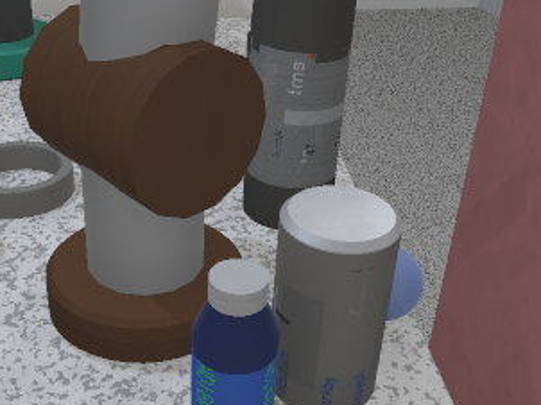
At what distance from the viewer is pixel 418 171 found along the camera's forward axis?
259.1 cm

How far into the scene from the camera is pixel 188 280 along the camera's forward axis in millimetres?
485

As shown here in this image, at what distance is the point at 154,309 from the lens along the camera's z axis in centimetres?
46.1

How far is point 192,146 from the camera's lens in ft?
1.357

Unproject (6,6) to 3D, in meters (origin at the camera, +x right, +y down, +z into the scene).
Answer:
(-0.294, -0.218, 0.835)

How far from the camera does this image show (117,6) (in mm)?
387

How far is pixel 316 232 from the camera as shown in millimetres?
385

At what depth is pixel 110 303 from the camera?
18.20 inches

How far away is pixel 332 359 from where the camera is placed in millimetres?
413

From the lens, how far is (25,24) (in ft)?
2.831
